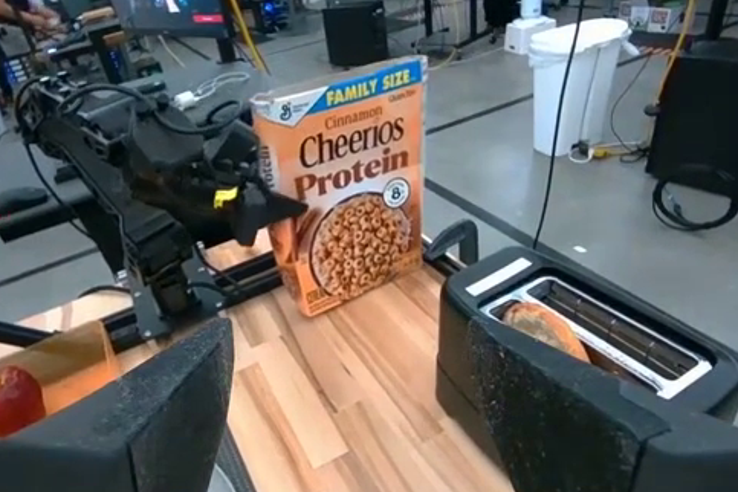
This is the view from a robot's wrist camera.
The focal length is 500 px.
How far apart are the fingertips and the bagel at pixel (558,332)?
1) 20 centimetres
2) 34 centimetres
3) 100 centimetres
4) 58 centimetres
2

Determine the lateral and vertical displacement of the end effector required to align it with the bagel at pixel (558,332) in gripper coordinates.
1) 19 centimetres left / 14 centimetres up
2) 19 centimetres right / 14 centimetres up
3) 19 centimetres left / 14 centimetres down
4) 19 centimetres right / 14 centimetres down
4

